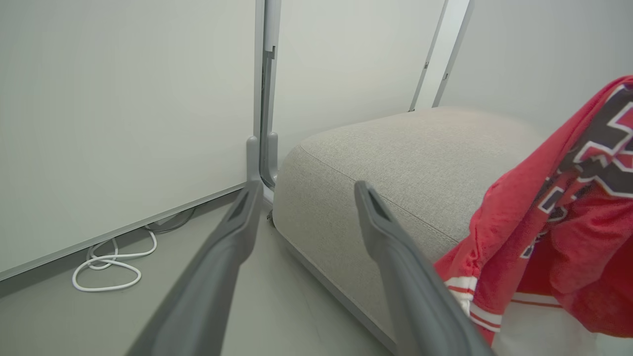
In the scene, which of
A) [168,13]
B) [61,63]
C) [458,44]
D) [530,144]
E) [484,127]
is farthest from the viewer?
[458,44]

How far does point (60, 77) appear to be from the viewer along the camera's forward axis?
15.50 inches

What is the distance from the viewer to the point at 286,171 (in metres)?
0.53

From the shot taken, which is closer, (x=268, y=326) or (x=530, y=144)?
(x=268, y=326)

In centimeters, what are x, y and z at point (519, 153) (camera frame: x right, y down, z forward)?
(46.0, -3.9, 53.8)

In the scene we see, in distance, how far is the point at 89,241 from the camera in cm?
53.6

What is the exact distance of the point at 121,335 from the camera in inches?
17.64

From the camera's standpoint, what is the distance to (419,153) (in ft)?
1.54

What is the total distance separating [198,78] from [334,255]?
0.50 m

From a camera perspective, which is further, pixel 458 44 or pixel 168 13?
pixel 458 44

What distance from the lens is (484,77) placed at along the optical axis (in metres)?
1.22

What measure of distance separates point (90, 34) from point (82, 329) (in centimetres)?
55.9

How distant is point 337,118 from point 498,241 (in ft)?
2.96

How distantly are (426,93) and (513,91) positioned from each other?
1.451 feet

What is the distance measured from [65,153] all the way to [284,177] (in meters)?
0.43

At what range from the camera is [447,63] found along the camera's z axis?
52.30 inches

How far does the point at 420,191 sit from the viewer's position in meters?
0.38

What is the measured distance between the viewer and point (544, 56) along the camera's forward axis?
1023 mm

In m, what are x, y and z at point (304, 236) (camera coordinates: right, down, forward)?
(-0.026, 0.140, 0.509)

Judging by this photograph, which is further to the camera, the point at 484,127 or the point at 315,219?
the point at 484,127

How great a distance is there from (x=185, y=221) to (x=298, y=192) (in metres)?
0.44

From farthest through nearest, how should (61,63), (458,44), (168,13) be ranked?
(458,44) > (168,13) > (61,63)

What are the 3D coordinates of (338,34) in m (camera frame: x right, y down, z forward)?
(0.074, -0.463, 0.818)
